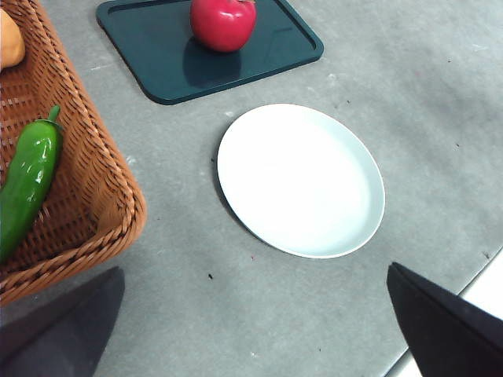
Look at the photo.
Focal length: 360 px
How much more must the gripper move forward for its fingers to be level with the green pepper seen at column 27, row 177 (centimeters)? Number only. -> 15.5
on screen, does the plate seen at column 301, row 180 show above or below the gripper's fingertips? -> above
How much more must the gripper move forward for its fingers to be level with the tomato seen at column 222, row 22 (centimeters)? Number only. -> 34.0
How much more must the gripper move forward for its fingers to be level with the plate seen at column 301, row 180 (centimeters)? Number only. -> 26.3
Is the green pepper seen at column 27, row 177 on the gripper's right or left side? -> left
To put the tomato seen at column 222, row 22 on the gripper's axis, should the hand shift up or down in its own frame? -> up
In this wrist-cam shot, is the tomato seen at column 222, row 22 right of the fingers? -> no
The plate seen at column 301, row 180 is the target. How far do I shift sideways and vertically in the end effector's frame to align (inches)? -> 1.8 to the right, 2.2 down
